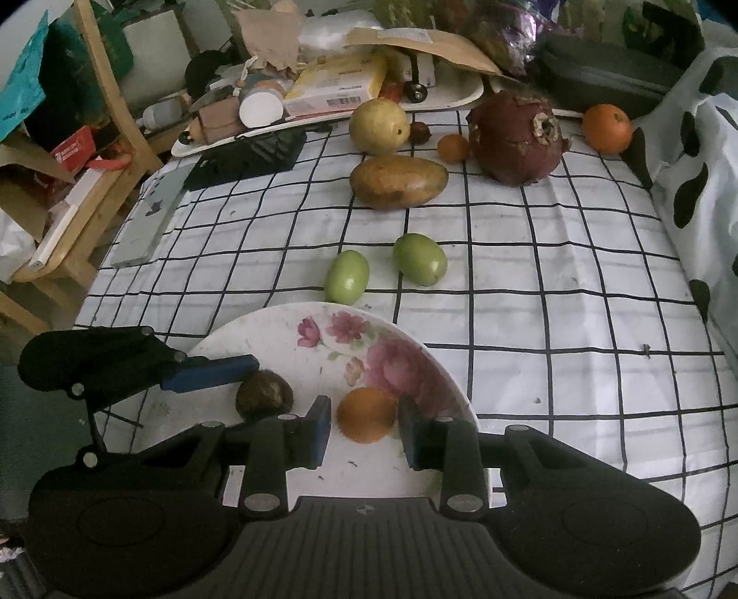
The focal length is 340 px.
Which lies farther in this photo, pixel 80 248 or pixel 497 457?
pixel 80 248

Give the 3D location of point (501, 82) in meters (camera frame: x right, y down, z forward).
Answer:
(0.154, -0.271, 0.301)

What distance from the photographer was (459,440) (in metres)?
0.08

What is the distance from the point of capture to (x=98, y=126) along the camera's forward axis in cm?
53.6

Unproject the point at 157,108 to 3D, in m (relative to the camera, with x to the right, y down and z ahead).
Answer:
(-0.533, -0.547, 0.642)

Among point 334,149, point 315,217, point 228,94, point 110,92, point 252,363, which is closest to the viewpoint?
point 252,363

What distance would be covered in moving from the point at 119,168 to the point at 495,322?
82.8cm

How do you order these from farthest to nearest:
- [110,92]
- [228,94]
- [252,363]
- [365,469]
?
[110,92]
[228,94]
[252,363]
[365,469]

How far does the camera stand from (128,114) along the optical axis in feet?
1.88

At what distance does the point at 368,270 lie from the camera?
21.6 cm

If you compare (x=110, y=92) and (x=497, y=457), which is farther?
(x=110, y=92)

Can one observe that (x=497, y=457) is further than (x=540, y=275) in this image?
No

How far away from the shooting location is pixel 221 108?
332 mm

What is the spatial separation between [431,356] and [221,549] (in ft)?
0.43

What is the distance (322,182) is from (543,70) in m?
0.27

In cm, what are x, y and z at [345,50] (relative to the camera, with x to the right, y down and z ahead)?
(-2.6, -34.7, 34.4)

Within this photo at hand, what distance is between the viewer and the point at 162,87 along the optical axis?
0.65 meters

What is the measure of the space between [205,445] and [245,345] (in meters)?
0.13

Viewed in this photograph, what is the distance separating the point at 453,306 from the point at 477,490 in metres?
0.15

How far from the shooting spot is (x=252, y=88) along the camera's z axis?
0.33 meters

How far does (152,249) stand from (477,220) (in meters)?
0.31

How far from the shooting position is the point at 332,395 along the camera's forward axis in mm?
190

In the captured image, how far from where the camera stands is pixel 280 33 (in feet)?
1.06
